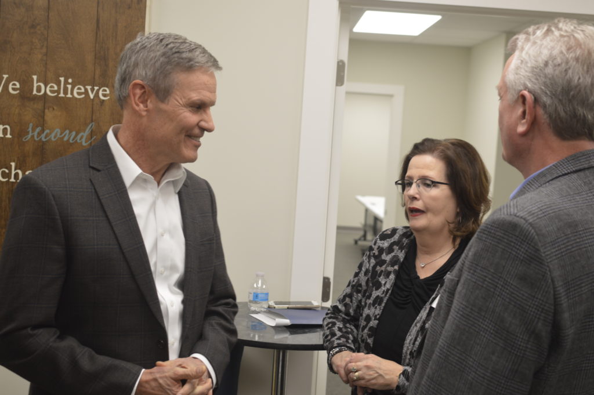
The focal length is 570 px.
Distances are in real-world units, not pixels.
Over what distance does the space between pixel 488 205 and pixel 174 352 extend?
1.16 metres

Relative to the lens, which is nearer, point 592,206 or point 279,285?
point 592,206

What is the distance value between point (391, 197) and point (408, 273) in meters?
5.75

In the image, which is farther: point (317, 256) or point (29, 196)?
point (317, 256)

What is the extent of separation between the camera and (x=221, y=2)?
107 inches

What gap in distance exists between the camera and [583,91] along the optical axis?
89cm

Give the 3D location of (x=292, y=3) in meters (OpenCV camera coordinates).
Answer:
(-0.02, -0.93, 2.73)

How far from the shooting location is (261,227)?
2807mm

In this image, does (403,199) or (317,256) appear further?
(317,256)

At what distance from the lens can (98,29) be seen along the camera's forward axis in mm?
2537

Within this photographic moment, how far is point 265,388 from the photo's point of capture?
2863mm

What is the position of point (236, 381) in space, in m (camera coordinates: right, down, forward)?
(-0.25, 0.76, 2.34)

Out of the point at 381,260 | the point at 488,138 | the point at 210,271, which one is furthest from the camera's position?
the point at 488,138

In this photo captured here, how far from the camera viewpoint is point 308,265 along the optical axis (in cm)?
280

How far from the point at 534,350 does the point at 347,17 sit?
7.63ft

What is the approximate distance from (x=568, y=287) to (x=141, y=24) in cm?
224

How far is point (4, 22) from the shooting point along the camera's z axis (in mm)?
2492

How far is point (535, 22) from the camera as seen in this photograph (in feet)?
17.5

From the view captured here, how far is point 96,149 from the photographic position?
1442 mm

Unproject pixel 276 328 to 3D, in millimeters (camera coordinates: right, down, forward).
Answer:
(-86, 544, 2375)

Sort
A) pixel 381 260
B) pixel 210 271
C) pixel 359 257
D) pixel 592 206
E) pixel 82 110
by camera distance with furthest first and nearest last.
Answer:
1. pixel 359 257
2. pixel 82 110
3. pixel 381 260
4. pixel 210 271
5. pixel 592 206

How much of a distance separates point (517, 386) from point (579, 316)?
137 mm

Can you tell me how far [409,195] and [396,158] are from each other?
5.66 metres
